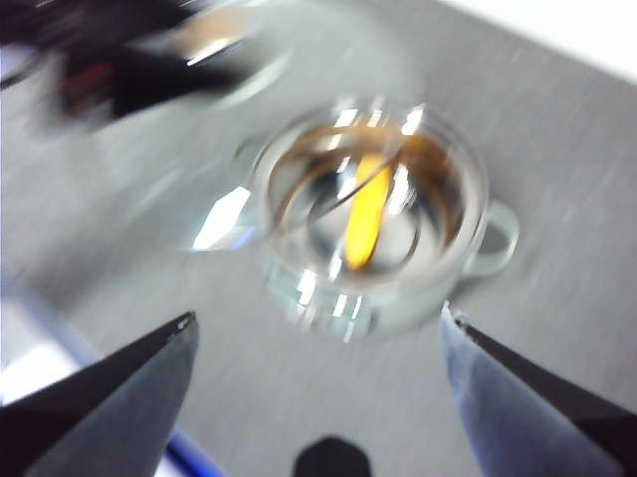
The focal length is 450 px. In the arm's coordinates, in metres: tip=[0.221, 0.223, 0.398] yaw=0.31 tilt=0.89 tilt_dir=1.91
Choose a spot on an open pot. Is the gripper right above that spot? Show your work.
Open pot: pixel (378, 225)
Where the gripper would land: (334, 444)
Gap right in the image: about 0.050 m
Gap up in the image: about 0.215 m
Image right, in the arm's axes = (cos(yaw), sin(yaw)) = (cos(0.31), sin(0.31)) = (0.952, 0.305)
Image up, in the arm's axes = (-sin(yaw), cos(yaw)) = (-0.305, 0.952)
Move = gap right * image right + gap up * image up = 0.050 * (0.952, 0.305) + 0.215 * (-0.305, 0.952) = (-0.018, 0.220) m
Target = tip + move = (0.221, 0.223) + (-0.018, 0.220) = (0.203, 0.443) m
Distance to move = sqrt((-0.018)^2 + 0.220^2) = 0.221 m
Lined up (within 0.02 m)? 0.221 >= 0.02, so no
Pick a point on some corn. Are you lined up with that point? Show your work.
Corn: pixel (365, 210)
Where the gripper would land: (334, 444)
Gap right in the image: about 0.035 m
Gap up in the image: about 0.225 m
Image right, in the arm's axes = (cos(yaw), sin(yaw)) = (cos(0.31), sin(0.31)) = (0.952, 0.305)
Image up, in the arm's axes = (-sin(yaw), cos(yaw)) = (-0.305, 0.952)
Move = gap right * image right + gap up * image up = 0.035 * (0.952, 0.305) + 0.225 * (-0.305, 0.952) = (-0.035, 0.225) m
Target = tip + move = (0.221, 0.223) + (-0.035, 0.225) = (0.186, 0.448) m
Distance to move = sqrt((-0.035)^2 + 0.225^2) = 0.228 m
Lined up (within 0.02 m)? 0.228 >= 0.02, so no
